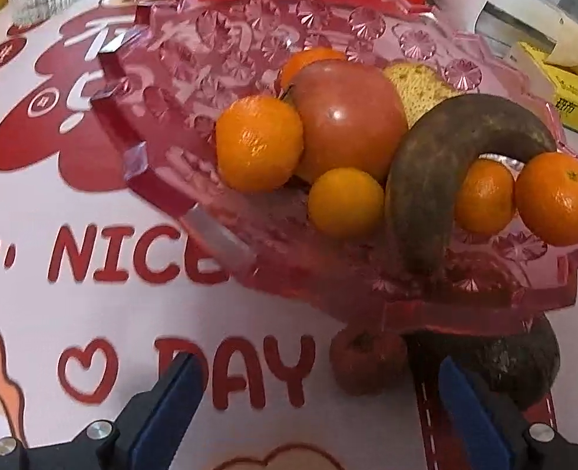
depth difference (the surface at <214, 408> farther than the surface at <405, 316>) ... 3.9 cm
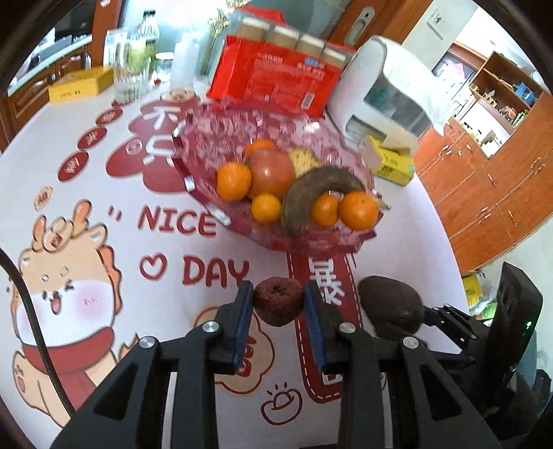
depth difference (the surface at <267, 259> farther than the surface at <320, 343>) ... 16.8 cm
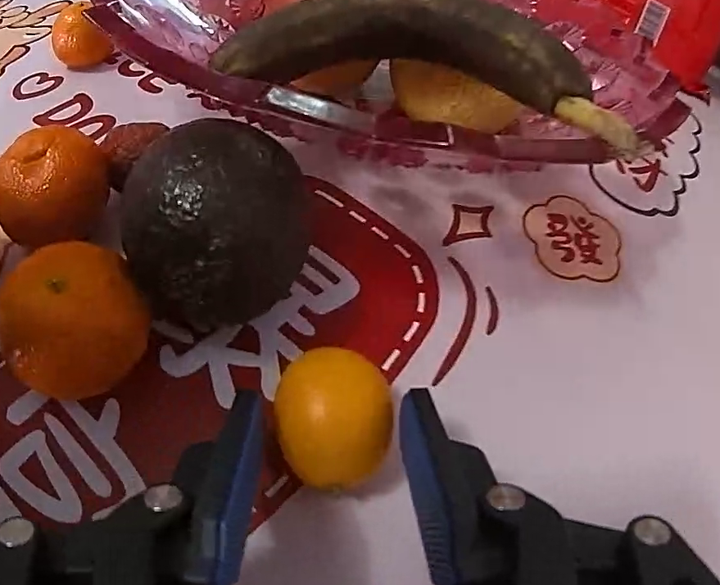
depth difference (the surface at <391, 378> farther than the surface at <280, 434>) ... 3.3 cm
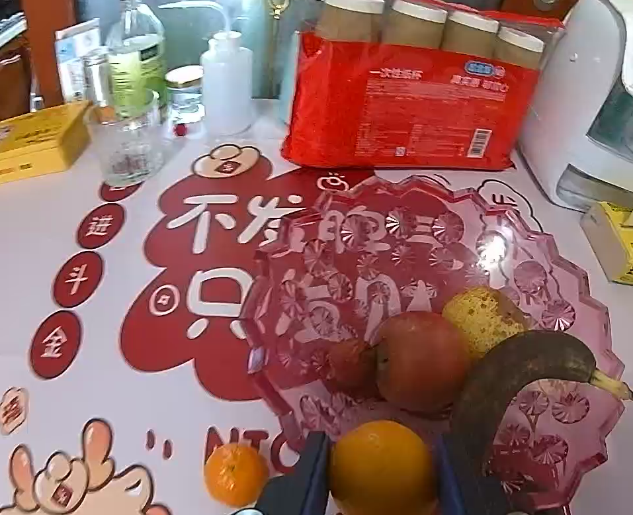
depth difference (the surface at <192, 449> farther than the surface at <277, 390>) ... 3.8 cm
